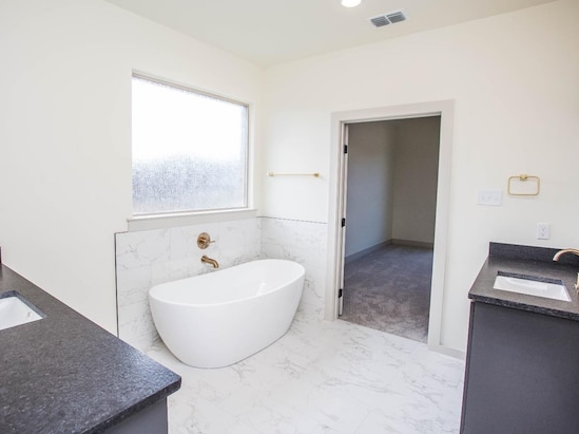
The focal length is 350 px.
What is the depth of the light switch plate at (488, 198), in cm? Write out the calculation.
Endpoints: (477, 197), (502, 198)
Real size ~ 19.0 cm
Apparent size = sqrt((502 - 477)**2 + (198 - 197)**2) = 25 px
Depth = focal length * real size / apparent size = 350 * 19.0 / 25 = 266.0 cm
